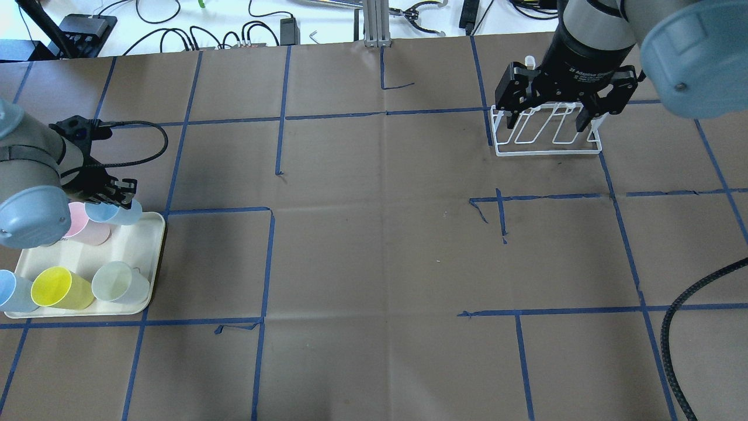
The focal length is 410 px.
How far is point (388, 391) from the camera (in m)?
0.733
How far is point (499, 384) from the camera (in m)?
0.727
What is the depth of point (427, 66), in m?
1.037
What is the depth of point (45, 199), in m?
0.487
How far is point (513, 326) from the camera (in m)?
0.765
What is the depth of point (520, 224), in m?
0.851
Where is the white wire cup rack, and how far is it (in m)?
(547, 130), 0.937 m
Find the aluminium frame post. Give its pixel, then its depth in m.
(376, 33), 1.029 m
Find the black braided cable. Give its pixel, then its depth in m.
(666, 331), 0.325 m
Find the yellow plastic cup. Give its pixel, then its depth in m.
(54, 286), 0.802 m
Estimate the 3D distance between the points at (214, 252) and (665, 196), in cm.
95.7
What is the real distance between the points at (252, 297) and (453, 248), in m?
0.417
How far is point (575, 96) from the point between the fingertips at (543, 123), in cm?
8.7
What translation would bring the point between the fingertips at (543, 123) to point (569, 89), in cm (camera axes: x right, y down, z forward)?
-2.2, -1.2, -12.0
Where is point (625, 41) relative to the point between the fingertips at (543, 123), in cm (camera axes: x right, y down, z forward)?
-0.1, -3.6, -18.5
